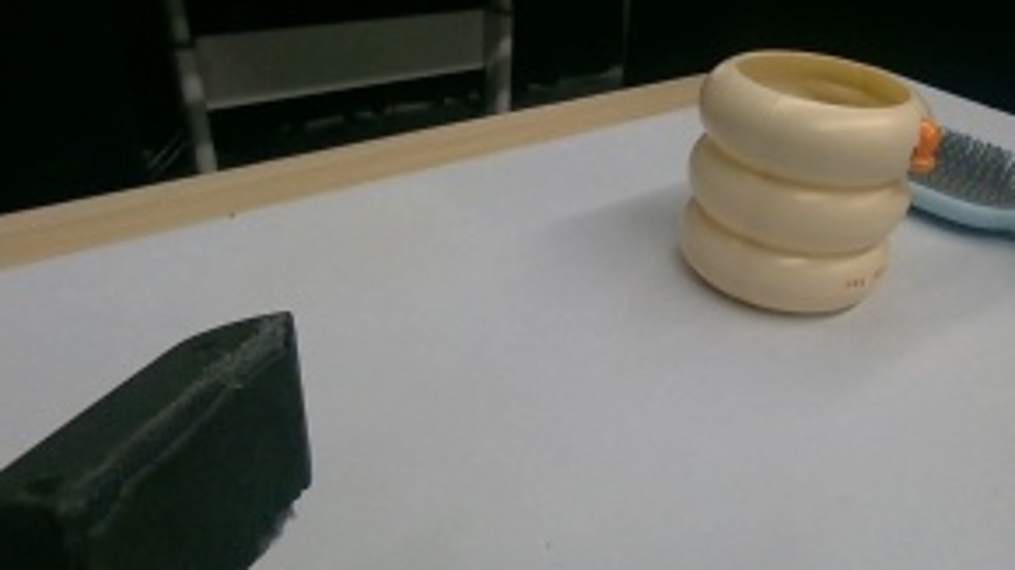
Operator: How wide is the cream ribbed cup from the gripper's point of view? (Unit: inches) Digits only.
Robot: 3.8
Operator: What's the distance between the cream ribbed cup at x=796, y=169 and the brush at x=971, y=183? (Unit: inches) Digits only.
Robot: 7.7
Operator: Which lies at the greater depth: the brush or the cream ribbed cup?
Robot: brush
